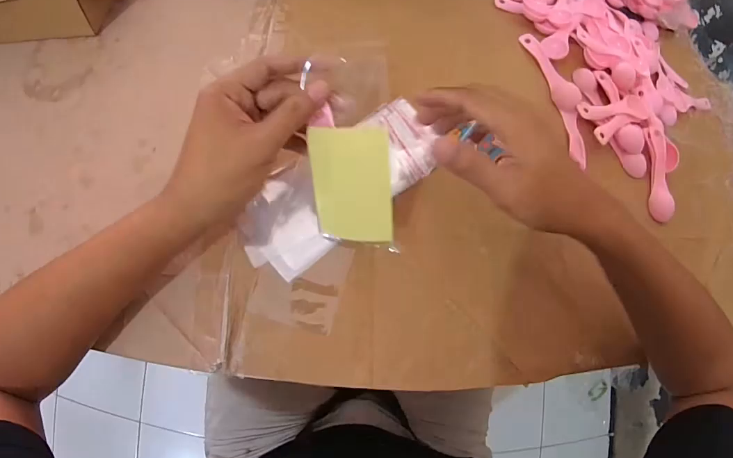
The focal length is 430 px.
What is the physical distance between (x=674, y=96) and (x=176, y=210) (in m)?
0.60

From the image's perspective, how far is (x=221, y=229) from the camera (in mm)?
340

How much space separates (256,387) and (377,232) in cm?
31.5

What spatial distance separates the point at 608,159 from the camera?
42.6cm

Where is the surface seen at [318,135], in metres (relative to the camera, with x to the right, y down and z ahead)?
(-0.034, -0.066, 0.296)

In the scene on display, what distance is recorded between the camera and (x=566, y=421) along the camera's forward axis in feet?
3.81

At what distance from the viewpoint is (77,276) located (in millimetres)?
251

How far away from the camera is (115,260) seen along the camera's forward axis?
0.856 feet

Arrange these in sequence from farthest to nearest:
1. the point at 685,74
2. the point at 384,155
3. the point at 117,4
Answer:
the point at 685,74, the point at 117,4, the point at 384,155

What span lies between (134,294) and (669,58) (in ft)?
2.51

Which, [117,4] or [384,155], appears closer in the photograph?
[384,155]

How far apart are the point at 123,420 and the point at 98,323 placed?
98.7cm

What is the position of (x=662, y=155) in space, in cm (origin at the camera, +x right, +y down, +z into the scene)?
(34.8, -7.2, 40.8)

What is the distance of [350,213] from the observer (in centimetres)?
32.0

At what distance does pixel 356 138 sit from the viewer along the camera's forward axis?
0.29 meters

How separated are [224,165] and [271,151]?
3.3 centimetres

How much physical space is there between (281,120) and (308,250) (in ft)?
0.40

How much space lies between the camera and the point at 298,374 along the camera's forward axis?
326mm

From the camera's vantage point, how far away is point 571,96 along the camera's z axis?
1.397 ft

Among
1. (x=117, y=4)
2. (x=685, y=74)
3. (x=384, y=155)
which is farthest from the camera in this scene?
(x=685, y=74)

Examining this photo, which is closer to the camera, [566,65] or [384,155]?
[384,155]

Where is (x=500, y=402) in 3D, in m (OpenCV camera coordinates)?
(0.406, 0.535, 1.186)
